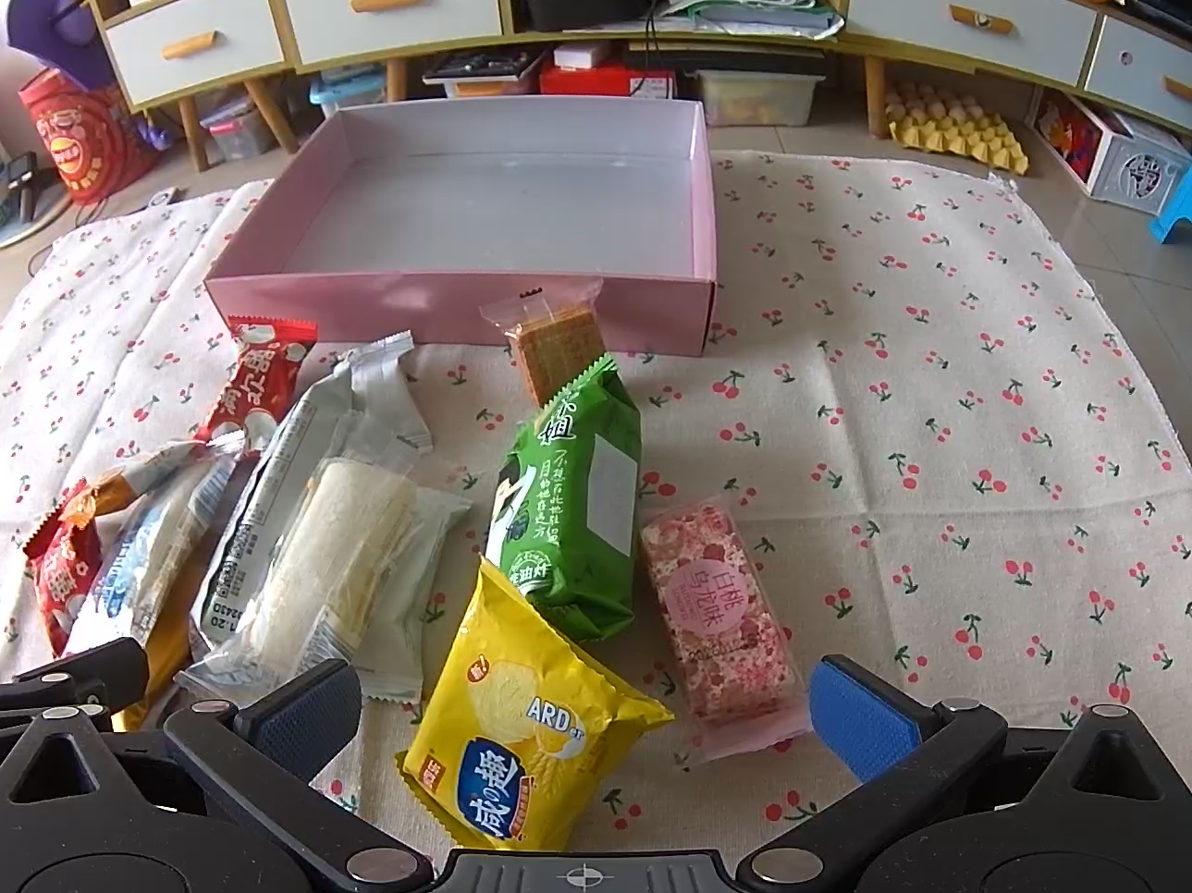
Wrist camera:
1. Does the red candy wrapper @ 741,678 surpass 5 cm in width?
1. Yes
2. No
2
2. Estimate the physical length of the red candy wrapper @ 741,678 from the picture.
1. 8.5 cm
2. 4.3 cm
1
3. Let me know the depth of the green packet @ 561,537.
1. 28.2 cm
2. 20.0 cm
2
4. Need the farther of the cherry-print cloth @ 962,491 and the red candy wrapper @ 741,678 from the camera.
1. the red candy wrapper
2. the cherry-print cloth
2
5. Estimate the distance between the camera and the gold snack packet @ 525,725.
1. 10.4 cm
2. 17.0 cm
2
